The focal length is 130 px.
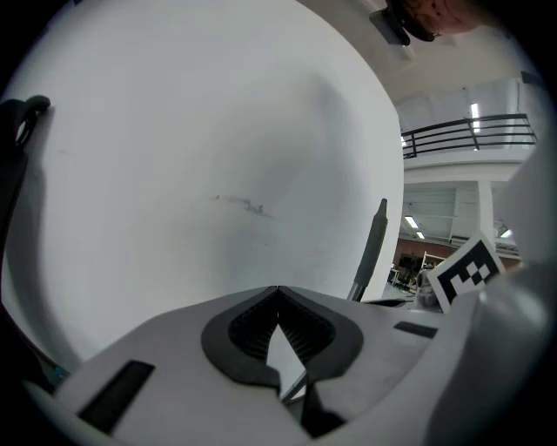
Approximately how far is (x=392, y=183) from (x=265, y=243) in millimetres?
628

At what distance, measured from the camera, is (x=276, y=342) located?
0.937 ft

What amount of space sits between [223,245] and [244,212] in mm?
71

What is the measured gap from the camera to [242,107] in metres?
0.205

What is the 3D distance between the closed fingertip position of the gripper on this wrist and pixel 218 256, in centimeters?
15.7

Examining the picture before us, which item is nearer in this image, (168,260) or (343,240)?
(168,260)

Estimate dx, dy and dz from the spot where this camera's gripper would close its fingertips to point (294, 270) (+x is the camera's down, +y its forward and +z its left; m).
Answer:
(0.053, 0.177, -0.030)

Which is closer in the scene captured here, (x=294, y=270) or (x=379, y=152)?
(x=294, y=270)

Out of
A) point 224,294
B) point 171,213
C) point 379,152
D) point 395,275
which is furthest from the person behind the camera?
point 395,275

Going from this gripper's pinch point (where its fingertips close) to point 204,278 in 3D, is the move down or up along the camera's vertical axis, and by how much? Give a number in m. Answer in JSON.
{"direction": "down", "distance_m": 0.046}

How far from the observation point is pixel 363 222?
1.251 ft

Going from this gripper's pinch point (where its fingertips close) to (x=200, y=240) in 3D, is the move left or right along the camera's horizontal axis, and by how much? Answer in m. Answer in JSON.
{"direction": "left", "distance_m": 0.140}

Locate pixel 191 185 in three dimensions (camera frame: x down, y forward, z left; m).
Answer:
(-0.064, 0.190, 0.142)

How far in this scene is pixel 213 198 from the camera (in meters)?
0.207

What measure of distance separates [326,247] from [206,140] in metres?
0.348

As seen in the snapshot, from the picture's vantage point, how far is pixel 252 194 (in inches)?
9.24

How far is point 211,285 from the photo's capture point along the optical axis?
217 millimetres

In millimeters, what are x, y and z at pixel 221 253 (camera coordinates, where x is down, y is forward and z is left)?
(54, 221, 100)

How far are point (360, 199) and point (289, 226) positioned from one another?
0.266 meters

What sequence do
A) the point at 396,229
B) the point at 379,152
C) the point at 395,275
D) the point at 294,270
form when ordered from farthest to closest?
1. the point at 395,275
2. the point at 396,229
3. the point at 379,152
4. the point at 294,270

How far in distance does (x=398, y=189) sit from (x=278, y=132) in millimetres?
664

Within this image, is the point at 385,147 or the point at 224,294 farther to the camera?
the point at 385,147

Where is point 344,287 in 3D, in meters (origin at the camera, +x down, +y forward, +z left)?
(0.206, 0.370, -0.213)

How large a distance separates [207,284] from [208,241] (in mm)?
82

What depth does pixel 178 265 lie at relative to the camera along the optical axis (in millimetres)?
192

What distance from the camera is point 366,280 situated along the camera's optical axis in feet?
0.503

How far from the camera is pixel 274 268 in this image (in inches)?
10.50
